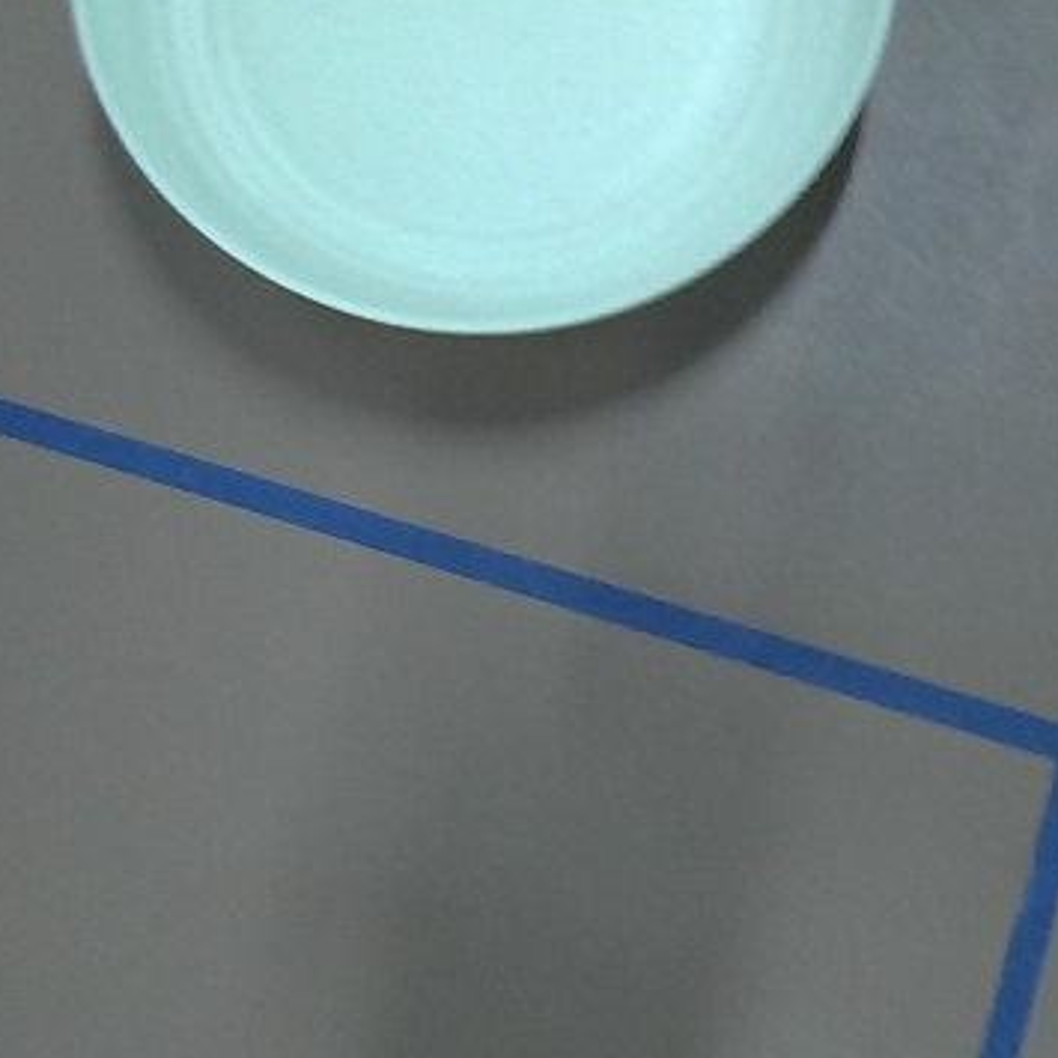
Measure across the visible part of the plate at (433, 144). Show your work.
Physical span ≈ 18.9 cm
Edge pixels: (129, 149), (832, 149)
Span in pixels = 832 − 129 = 703 px
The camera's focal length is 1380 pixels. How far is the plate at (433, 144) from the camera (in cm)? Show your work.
Depth = focal length × physical span ÷ span in pixels = 1380 × 18.9 ÷ 703 = 37.1 cm
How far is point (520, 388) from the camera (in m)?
0.38
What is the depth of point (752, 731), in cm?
37.2
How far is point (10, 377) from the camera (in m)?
0.39
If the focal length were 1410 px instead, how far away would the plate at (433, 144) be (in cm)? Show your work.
Depth = focal length × physical span ÷ span in pixels = 1410 × 18.9 ÷ 703 = 37.9 cm
